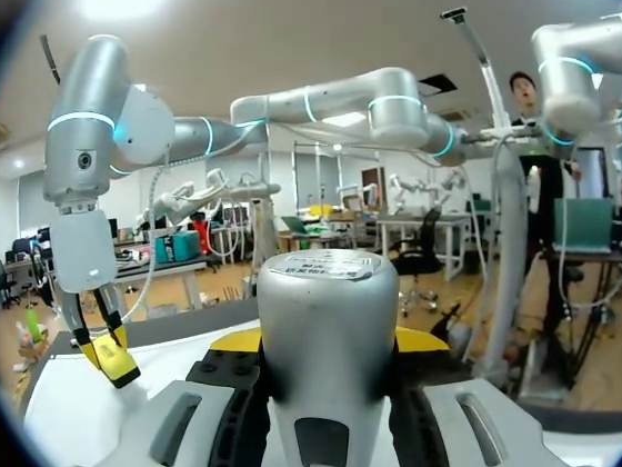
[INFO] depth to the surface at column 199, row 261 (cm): 128.4
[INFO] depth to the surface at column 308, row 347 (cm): 6.8
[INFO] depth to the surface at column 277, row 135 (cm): 455.3
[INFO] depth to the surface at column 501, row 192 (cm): 62.0
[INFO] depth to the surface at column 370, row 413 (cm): 7.2
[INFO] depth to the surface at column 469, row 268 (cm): 281.4
